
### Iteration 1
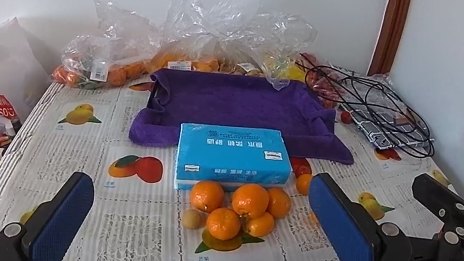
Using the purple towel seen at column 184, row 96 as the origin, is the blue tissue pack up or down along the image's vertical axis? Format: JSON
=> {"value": "down"}
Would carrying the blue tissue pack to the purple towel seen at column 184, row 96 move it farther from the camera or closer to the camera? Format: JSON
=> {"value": "farther"}

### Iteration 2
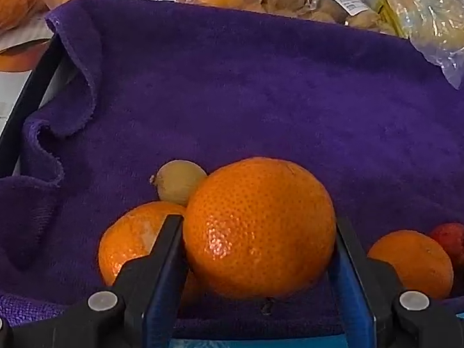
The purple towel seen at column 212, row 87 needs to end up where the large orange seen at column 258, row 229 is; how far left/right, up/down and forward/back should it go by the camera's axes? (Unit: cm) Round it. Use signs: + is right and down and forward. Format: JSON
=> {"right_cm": 3, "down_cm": 5, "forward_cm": -16}
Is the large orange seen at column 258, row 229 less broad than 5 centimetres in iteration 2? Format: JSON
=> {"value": true}
